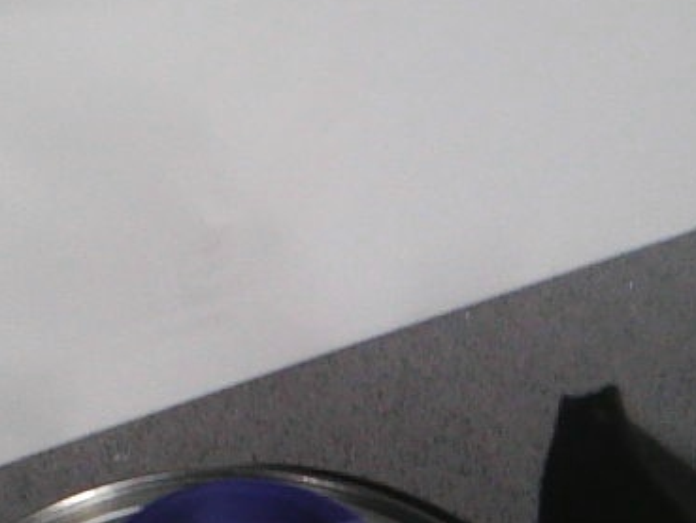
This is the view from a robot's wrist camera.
[INFO] the spot at pixel <306, 235> distance from viewpoint: 48.1cm.
[INFO] the spot at pixel <61, 216> compared to the spot at pixel <300, 185>, nearer: The spot at pixel <61, 216>.
[INFO] measured depth of the spot at pixel <453, 46>: 47.3cm.
[INFO] measured depth of the spot at pixel <344, 218>: 49.0cm.
[INFO] the spot at pixel <219, 512> distance from viewpoint: 18.8cm.
[INFO] real distance the spot at pixel <480, 82> to the spot at pixel <219, 512>: 35.2cm.
[INFO] camera range to the spot at pixel <480, 82>: 49.4cm.
[INFO] est. distance the spot at pixel <61, 216> to the spot at pixel <453, 46>: 21.4cm.
